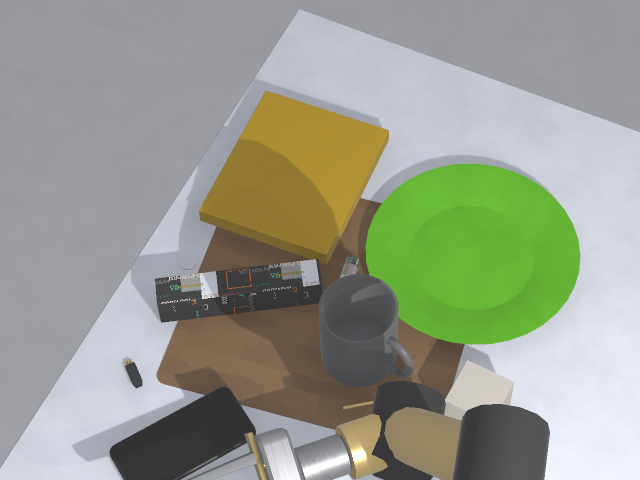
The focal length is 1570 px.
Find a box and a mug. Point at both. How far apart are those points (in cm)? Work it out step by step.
Box: pixel (239, 290), depth ≈ 188.0 cm
Mug: pixel (361, 320), depth ≈ 190.1 cm
Difference in the image plane ≈ 15.1 cm
Depth difference = 190.1 - 188.0 = 2.1 cm
Total distance = √(difference in the image plane² + depth difference²) = √(15.1² + 2.1²) = 15.2 cm
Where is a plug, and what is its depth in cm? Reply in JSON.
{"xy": [133, 373], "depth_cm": 186.7}
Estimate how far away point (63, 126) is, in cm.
289.9
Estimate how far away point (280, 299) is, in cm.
190.0
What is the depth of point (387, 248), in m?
1.946
